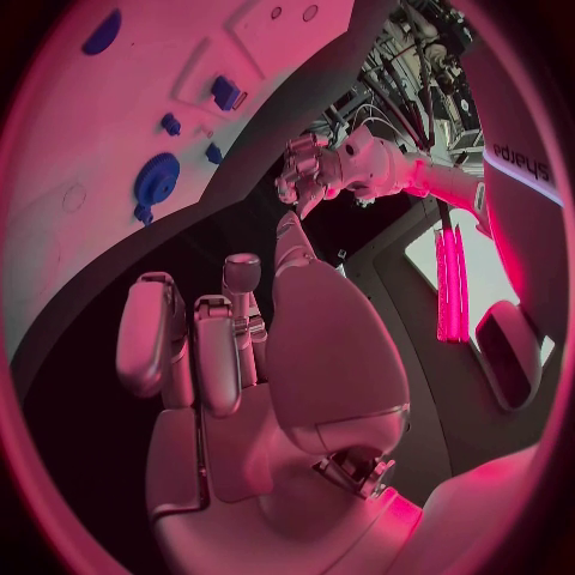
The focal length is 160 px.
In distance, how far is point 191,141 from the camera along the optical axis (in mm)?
148

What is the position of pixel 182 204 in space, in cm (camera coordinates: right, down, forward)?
(-18.5, -12.4, 25.1)

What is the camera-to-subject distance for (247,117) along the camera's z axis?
0.651 ft

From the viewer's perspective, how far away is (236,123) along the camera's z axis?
0.19 meters

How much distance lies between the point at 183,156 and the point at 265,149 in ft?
0.98

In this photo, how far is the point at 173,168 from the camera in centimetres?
14.0

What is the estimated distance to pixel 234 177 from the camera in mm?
385

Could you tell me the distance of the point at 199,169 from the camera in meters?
0.21

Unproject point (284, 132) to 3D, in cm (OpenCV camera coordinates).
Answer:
(0.5, -35.5, 38.0)

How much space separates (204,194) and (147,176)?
8.43 inches

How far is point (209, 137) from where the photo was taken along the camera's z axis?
149 millimetres

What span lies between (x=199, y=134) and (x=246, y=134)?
12.6 centimetres

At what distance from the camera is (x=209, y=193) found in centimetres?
33.0

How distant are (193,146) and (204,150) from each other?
0.094ft

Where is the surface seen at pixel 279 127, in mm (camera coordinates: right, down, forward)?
(-7, -319, 328)

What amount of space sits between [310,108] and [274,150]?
160mm

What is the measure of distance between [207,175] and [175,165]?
0.12 m

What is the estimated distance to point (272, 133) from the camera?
0.33 meters
